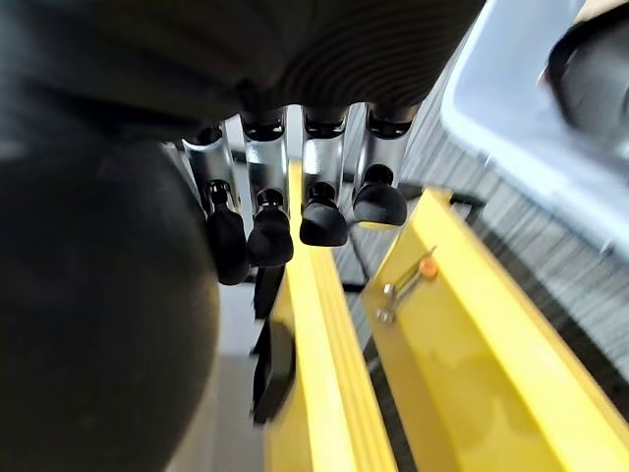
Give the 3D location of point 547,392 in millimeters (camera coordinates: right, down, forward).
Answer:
(381, 218, 477)

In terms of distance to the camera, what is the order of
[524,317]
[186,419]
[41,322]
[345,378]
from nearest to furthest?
[41,322]
[186,419]
[345,378]
[524,317]

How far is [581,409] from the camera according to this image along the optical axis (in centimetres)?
43.2

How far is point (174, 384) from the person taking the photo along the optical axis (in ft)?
0.227

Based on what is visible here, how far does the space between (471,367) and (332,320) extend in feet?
1.229

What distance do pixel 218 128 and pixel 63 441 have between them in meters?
0.101

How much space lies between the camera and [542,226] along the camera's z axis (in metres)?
0.679

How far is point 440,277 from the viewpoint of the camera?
705mm

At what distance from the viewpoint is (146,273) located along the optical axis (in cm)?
6.2

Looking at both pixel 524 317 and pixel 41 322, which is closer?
pixel 41 322

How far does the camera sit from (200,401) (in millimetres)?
87

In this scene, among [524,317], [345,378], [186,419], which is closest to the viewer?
[186,419]

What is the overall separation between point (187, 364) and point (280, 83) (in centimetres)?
6.9

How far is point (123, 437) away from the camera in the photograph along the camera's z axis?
0.065m

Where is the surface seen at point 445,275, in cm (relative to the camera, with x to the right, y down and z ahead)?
(32.5, 5.5, 69.3)

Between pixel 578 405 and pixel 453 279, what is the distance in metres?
0.293

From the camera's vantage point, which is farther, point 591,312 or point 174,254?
point 591,312

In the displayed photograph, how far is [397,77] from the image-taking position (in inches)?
2.92

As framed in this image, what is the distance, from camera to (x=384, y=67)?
0.234 feet

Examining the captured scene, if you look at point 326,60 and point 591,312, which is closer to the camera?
point 326,60

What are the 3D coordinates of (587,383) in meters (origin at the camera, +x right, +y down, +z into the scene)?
(0.415, 0.190, 0.445)

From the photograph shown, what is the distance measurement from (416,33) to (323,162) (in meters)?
0.065
